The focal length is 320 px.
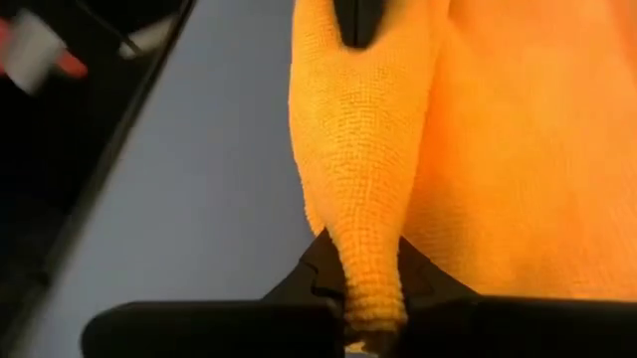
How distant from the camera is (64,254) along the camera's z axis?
0.18m

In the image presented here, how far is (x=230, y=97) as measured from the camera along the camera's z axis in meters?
0.18

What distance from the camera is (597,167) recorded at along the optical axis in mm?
116

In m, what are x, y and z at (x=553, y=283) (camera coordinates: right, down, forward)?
(0.078, 0.034, 0.105)

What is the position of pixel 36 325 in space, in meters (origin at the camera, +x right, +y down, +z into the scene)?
(-0.150, 0.078, 0.170)

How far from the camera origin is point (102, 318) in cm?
3.3

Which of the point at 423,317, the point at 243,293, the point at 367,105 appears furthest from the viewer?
the point at 243,293

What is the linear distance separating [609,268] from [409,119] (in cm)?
8.1

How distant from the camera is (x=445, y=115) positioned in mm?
134

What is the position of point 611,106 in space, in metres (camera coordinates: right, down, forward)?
(0.113, -0.028, 0.122)

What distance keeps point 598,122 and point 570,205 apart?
37 mm

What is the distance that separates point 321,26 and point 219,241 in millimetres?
101

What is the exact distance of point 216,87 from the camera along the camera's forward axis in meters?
0.19

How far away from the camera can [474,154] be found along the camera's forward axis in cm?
12.6

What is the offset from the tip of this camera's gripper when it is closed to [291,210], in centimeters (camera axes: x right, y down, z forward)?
(-2.2, -0.5, 3.1)

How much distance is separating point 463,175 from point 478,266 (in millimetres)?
34

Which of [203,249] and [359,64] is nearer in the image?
[359,64]

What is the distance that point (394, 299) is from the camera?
0.225ft

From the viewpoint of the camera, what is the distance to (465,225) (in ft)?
0.38

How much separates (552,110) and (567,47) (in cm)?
3.2

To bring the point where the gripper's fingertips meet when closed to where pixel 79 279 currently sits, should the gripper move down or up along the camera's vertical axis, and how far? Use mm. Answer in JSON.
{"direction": "down", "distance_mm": 35}

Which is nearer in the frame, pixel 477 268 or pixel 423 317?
pixel 423 317

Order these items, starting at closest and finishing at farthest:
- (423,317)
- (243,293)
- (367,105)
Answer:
1. (423,317)
2. (367,105)
3. (243,293)

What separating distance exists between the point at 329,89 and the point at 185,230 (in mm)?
104

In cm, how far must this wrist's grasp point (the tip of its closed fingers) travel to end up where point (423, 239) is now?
2.8

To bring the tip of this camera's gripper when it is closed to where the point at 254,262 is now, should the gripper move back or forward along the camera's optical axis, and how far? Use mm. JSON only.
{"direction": "forward", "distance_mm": 28}

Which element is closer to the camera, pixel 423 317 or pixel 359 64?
pixel 423 317
